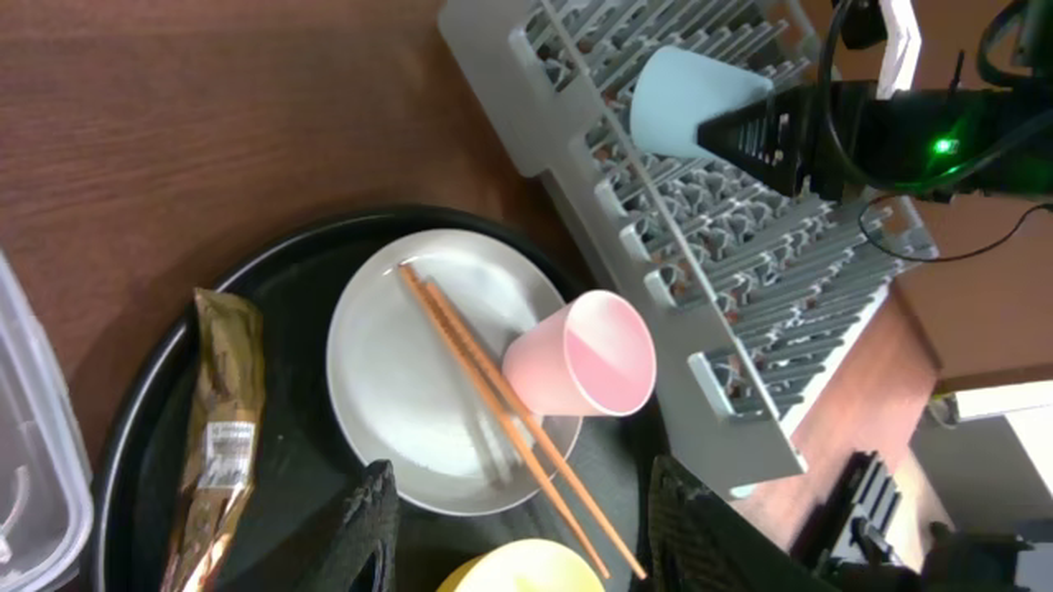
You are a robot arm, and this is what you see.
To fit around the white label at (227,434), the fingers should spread 22 millimeters.
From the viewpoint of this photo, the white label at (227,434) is 252 millimeters away.
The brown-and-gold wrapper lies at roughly 258 millimeters from the camera.
